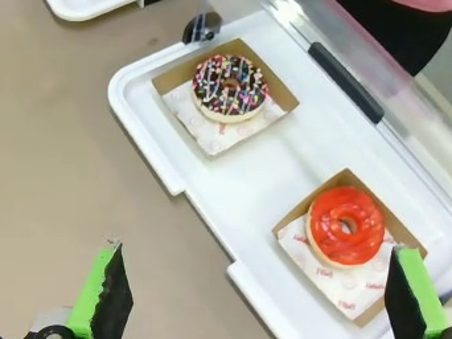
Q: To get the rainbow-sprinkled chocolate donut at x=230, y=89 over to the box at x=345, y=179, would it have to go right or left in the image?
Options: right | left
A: right
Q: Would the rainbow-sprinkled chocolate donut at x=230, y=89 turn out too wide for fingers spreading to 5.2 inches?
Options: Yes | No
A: No
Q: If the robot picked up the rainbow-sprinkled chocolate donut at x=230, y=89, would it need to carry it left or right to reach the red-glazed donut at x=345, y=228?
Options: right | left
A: right
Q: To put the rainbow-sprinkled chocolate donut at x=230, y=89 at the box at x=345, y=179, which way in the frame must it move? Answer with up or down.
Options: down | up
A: down
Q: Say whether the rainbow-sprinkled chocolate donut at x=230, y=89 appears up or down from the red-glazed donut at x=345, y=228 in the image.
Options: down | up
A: up
